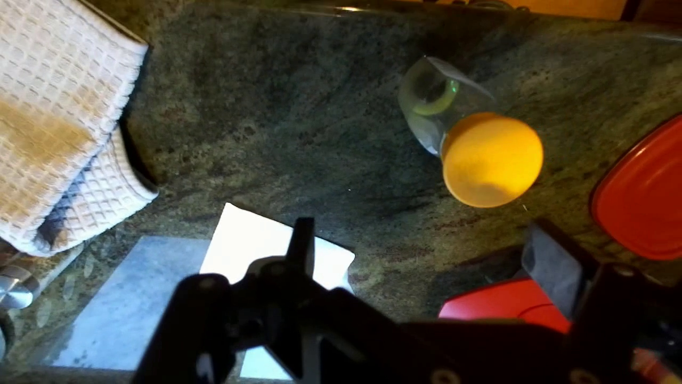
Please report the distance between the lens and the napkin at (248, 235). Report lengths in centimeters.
44.8 centimeters
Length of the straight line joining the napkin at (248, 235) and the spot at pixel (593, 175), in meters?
0.376 meters
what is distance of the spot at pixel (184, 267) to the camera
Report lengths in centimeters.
47.0 centimeters
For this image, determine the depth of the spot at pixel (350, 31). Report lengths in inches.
13.7 inches
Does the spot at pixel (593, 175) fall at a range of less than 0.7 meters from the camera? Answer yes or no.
yes
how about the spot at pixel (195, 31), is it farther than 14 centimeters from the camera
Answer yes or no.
yes
